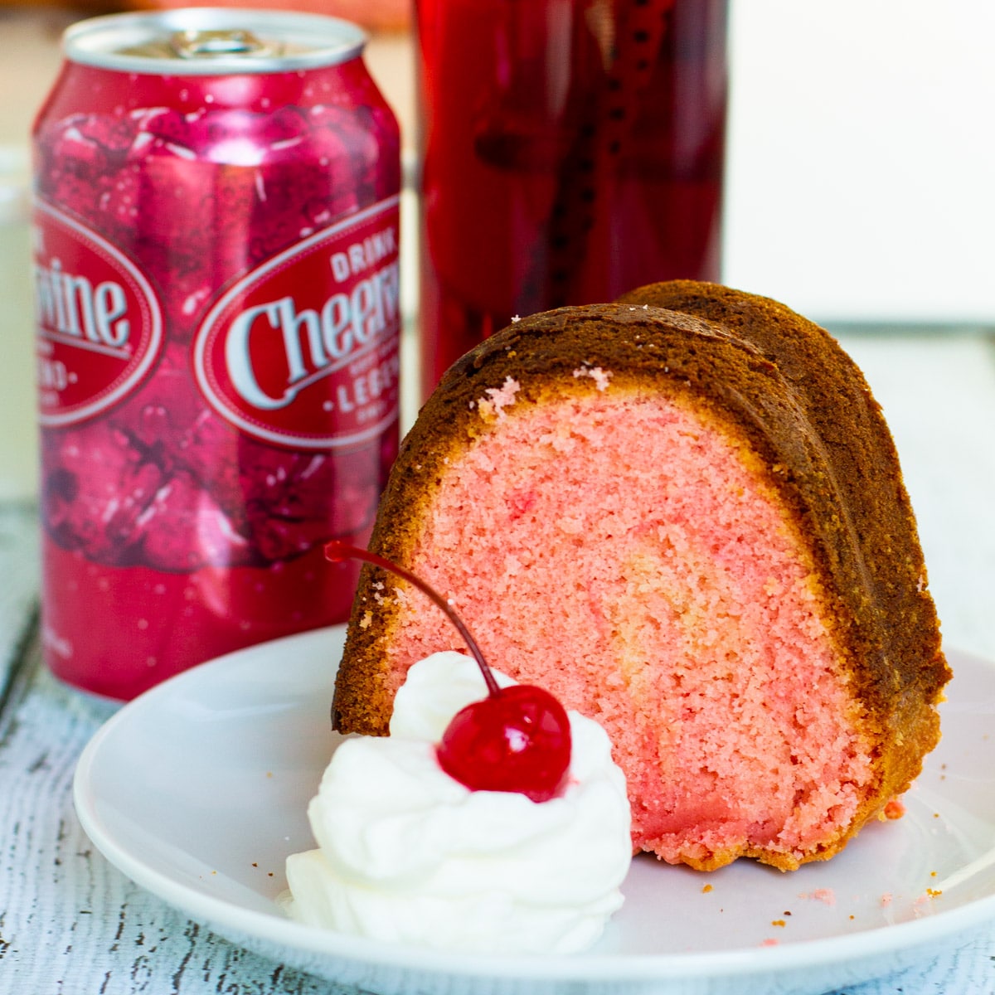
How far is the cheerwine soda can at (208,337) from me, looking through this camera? ~0.384 metres
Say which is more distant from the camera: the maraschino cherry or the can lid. the can lid
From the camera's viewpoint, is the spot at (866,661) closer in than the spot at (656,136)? yes
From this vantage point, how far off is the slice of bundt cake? ~0.332 metres
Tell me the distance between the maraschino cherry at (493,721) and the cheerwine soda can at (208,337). ~0.110 metres
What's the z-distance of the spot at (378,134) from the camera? ~0.394 metres
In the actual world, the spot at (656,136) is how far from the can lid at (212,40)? ~0.086 metres
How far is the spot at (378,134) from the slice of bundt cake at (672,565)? ~0.109 metres
